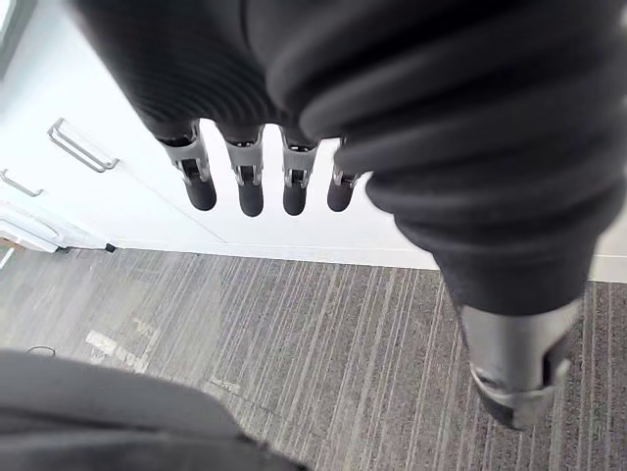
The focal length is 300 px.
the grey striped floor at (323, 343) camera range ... 65 cm
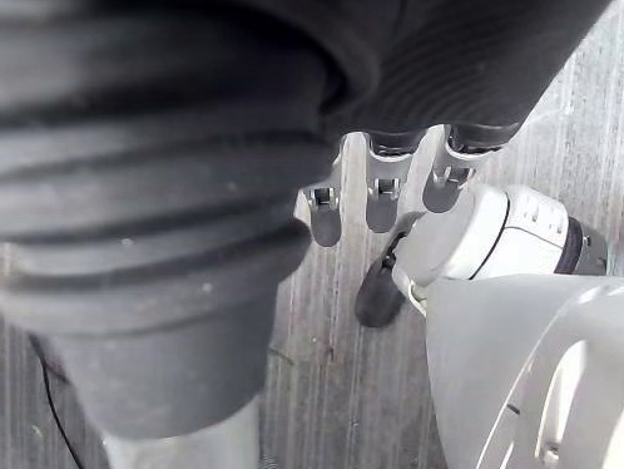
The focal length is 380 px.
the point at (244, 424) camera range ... 7 cm
